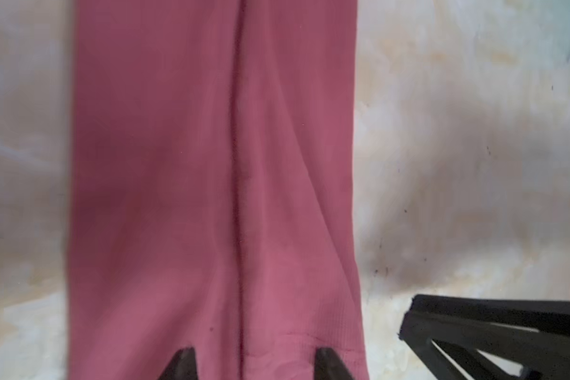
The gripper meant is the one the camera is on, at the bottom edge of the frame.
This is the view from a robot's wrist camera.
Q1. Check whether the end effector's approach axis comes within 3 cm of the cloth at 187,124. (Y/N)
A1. N

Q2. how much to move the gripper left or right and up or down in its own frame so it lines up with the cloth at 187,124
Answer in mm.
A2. The gripper should go 32 mm left and 39 mm up.

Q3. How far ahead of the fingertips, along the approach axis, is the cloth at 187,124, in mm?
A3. Around 98 mm to go.

